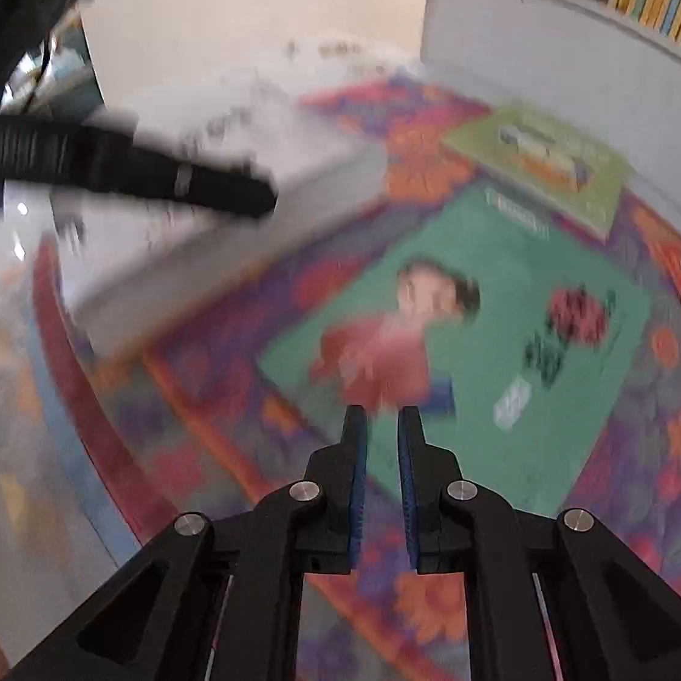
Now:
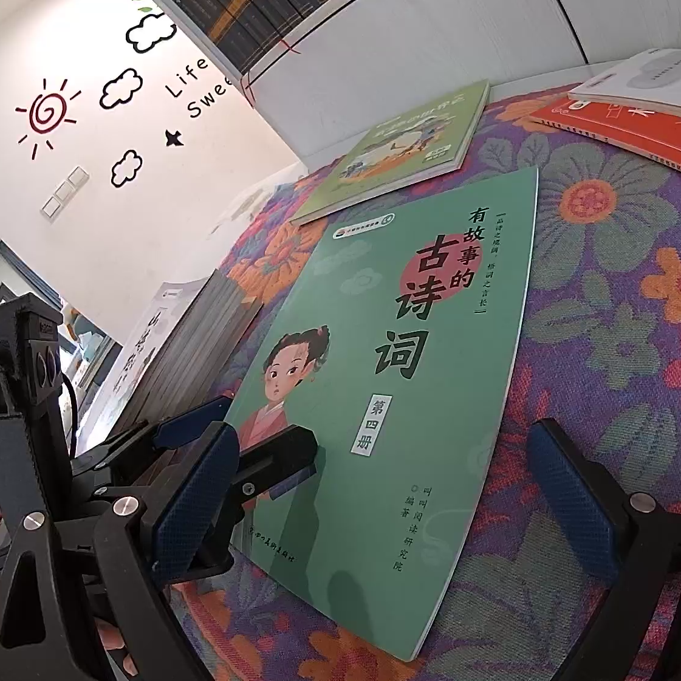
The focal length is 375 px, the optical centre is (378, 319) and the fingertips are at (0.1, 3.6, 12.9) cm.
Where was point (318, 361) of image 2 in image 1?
[466, 311]
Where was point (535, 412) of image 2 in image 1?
[604, 458]
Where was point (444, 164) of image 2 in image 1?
[594, 225]
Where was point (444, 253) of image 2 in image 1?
[584, 306]
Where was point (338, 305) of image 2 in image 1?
[489, 273]
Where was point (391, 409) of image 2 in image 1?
[530, 402]
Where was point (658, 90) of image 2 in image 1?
out of view
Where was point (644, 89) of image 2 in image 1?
out of view
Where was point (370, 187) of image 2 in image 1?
[523, 177]
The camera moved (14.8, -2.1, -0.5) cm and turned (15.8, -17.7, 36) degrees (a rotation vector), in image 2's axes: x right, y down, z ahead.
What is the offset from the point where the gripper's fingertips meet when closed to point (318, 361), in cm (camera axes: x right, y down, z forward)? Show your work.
Same point in image 1: (466, 311)
Lens distortion: small
Without the rotation = (466, 311) rotated by (-15.8, 17.7, -36) degrees = (605, 318)
Disparity in x = 605 − 318 = 287 px
Pixels from centre = 605 − 378 = 227 px
Depth = (focal length × move right − pixels from centre × move ahead) / disparity = (375 × 14.8 − 227 × (-0.5)) / 287 = (5550 − (-113.5)) / 287 = 5663.5 / 287 = 19.7 cm
Right of the camera = (x − centre x) × depth / focal length = (318 − 378) × 19.7 / 375 = -3.2 cm
Down from the camera = (y − centre y) × depth / focal length = (361 − 319) × 19.7 / 375 = 2.2 cm
From the fingertips = (right, down, depth) − fingertips = (-3.2, 2.2, 19.7) − (0.1, 3.6, 12.9) = (-3.3, -1.4, 6.8) cm
Between the fingers? no
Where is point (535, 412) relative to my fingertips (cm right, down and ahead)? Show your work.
Same point in image 1: (604, 458)
Lens distortion: too large to triangulate
Estimated depth ≈ 11.2 cm
Right of the camera ≈ 5.1 cm
Down from the camera ≈ 3.0 cm
From the fingertips = (right, down, depth) − fingertips = (5.1, 3.0, 11.2) − (0.1, 3.6, 12.9) = (5.0, -0.6, -1.7) cm
Between the fingers? maybe
